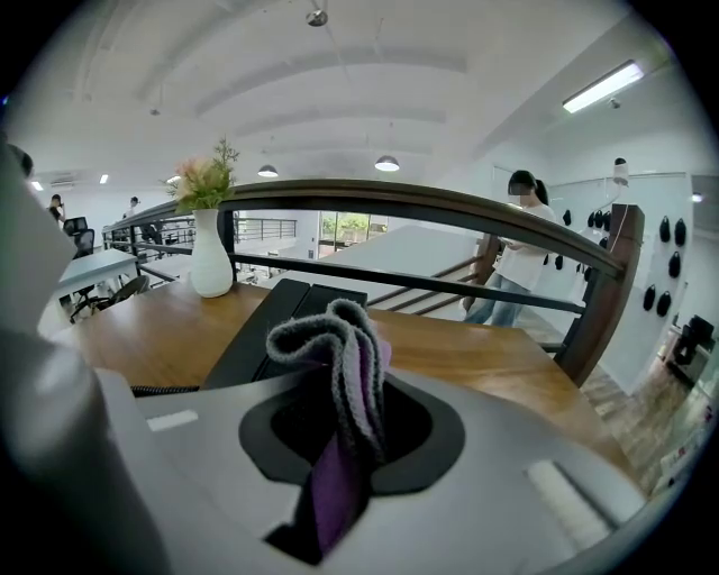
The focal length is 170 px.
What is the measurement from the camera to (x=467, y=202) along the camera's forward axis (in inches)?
14.68

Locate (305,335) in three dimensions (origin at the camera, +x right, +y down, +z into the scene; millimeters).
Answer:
(-27, 26, 83)

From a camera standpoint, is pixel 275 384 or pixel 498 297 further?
pixel 498 297

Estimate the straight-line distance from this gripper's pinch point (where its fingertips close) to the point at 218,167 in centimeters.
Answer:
40.5

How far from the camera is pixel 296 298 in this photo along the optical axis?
0.682 feet

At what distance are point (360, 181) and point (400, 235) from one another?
166.2 centimetres

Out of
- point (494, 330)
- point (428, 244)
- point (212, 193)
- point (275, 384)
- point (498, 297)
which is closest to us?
point (275, 384)

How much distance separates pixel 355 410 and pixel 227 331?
0.29 meters

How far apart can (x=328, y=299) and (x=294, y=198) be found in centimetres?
38.5

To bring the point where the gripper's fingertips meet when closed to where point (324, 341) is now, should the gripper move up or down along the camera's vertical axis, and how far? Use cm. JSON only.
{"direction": "up", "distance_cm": 2.5}

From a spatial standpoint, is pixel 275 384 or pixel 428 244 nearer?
pixel 275 384

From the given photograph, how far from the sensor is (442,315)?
1.91 meters

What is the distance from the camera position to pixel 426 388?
0.246ft

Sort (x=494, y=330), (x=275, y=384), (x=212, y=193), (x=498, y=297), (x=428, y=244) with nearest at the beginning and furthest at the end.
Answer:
(x=275, y=384) < (x=212, y=193) < (x=494, y=330) < (x=498, y=297) < (x=428, y=244)

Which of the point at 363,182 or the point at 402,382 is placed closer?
the point at 402,382

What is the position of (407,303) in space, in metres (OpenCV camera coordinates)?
(0.575, 0.221, 1.939)

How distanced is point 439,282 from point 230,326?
1.740ft

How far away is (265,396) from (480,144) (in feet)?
9.85

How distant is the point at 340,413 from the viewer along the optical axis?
7.5cm

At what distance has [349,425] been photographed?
0.238 feet

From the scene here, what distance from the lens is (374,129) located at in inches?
134.22

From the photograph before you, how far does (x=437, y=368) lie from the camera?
0.24 meters

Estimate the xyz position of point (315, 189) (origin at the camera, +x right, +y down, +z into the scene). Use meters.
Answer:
(-0.117, -0.263, 0.425)

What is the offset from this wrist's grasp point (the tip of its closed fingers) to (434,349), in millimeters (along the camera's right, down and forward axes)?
(144, 63, 173)

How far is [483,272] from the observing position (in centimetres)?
169.6

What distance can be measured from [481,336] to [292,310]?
0.38 meters

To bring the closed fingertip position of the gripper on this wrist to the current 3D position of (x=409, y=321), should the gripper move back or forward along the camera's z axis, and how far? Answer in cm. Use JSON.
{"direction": "forward", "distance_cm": 25.5}
